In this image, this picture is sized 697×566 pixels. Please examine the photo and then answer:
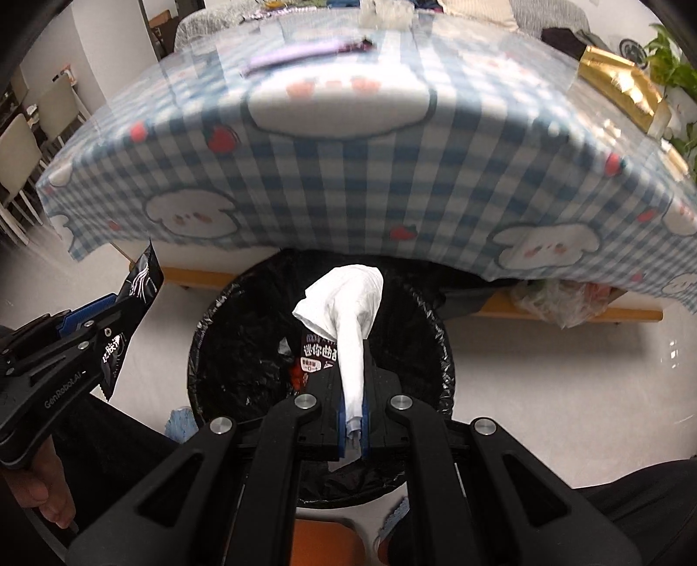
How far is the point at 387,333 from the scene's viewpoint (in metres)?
0.36

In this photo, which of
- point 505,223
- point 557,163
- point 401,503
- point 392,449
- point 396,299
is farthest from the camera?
point 401,503

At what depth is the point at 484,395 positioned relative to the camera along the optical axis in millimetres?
450

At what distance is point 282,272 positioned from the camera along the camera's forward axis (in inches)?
12.18

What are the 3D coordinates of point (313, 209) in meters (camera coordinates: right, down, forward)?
(-0.032, -0.056, 0.198)

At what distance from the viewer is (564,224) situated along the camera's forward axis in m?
0.16

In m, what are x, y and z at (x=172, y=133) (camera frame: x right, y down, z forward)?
(-0.124, -0.102, 0.129)

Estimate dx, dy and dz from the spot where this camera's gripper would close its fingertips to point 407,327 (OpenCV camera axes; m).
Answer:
(0.059, 0.014, 0.175)

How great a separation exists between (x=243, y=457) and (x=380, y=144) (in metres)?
0.16

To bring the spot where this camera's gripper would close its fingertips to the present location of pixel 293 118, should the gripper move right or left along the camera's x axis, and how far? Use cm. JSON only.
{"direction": "left", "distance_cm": 3.5}

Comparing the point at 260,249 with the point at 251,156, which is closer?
the point at 251,156

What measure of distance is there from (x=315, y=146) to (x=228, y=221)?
0.12 meters

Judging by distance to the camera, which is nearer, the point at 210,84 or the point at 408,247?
the point at 210,84

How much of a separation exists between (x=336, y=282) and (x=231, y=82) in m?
0.16

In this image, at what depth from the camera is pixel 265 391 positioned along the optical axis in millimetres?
354

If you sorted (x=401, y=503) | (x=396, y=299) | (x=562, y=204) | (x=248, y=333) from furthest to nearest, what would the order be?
1. (x=401, y=503)
2. (x=248, y=333)
3. (x=396, y=299)
4. (x=562, y=204)

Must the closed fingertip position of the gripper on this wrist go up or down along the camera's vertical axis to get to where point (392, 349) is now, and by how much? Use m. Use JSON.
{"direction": "down", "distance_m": 0.053}

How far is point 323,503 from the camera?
185mm

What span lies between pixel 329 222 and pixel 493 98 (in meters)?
0.15

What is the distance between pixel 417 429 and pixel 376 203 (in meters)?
0.16

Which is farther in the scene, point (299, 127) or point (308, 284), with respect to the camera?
point (308, 284)

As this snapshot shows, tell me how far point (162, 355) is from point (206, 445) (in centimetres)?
64.5

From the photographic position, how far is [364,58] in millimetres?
135

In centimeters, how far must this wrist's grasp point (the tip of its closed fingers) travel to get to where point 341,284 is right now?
3.9

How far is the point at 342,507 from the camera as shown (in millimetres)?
184

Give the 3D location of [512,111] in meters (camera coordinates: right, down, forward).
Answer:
(0.086, -0.095, 0.106)

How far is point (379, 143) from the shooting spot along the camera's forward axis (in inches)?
5.39
